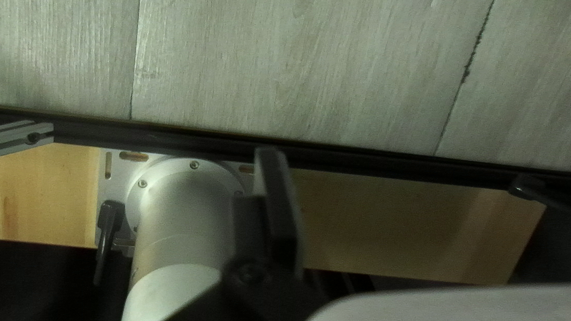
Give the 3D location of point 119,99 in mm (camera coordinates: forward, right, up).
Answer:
(489, -155, 57)

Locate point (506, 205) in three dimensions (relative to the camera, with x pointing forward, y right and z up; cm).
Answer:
(62.0, 23.6, -4.9)

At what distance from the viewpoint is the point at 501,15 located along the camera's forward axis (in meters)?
0.509

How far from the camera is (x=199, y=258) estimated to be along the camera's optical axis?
0.393 metres

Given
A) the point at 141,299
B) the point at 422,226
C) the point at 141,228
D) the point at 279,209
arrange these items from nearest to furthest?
the point at 279,209, the point at 141,299, the point at 141,228, the point at 422,226

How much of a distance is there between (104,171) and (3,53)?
143 mm

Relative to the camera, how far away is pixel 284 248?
4.41 inches

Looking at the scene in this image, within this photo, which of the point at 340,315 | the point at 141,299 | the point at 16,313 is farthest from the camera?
the point at 16,313

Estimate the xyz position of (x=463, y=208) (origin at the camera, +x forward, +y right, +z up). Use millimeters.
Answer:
(613, 190, -52)

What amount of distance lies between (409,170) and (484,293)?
479 millimetres

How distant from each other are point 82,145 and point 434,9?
0.347m

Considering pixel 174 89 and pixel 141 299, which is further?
pixel 174 89

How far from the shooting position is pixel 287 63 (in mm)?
498

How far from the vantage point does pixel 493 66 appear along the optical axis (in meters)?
0.533

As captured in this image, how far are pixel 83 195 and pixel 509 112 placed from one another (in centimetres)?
43.2

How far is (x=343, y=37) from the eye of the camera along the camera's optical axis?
0.495 meters

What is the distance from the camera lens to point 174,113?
1.654 feet

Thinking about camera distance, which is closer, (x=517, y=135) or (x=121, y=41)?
(x=121, y=41)

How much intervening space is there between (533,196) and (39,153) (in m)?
0.492

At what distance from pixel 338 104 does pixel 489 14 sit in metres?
0.151

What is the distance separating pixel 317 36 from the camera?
1.608 feet

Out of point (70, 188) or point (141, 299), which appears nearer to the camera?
point (141, 299)

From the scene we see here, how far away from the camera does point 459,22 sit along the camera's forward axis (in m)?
0.506
